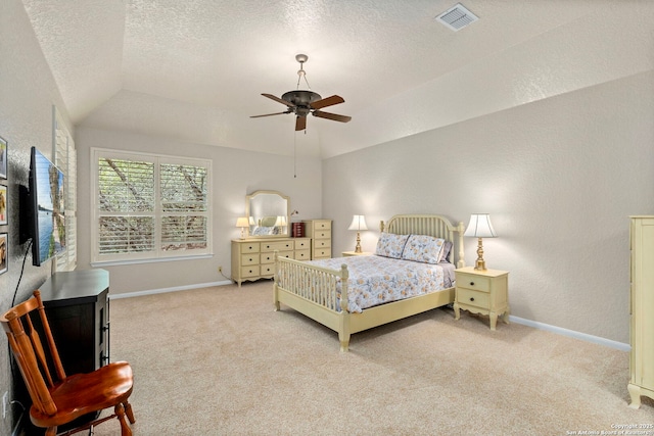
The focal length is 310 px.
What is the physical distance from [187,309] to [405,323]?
9.75ft

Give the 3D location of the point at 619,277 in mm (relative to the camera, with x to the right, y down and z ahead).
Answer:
(2867, 580, 3084)

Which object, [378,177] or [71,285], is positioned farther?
[378,177]

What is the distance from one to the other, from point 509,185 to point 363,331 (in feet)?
8.35

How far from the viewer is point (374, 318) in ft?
11.1

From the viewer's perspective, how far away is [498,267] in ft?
13.3

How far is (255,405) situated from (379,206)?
13.6ft

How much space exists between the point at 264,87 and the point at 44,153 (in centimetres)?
256

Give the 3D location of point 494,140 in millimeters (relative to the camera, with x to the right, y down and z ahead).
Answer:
(2161, -1005, 4074)

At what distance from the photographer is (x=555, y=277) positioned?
139 inches

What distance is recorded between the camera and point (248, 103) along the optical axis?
193 inches

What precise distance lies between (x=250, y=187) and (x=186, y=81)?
254 cm

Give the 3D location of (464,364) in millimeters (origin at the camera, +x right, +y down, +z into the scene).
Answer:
(1223, 1300, 2803)

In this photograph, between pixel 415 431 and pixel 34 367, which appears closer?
pixel 34 367

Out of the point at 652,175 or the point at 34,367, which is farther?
the point at 652,175

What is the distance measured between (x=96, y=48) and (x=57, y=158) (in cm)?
114

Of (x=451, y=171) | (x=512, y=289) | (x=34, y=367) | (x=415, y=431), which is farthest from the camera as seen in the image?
(x=451, y=171)

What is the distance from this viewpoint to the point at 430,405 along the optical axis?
2.20m

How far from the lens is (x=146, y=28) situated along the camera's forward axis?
2.91 m

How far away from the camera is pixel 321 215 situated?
7.33 metres

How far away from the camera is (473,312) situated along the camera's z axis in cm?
385

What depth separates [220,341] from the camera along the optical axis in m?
3.33

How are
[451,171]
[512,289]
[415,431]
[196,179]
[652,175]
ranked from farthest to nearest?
1. [196,179]
2. [451,171]
3. [512,289]
4. [652,175]
5. [415,431]
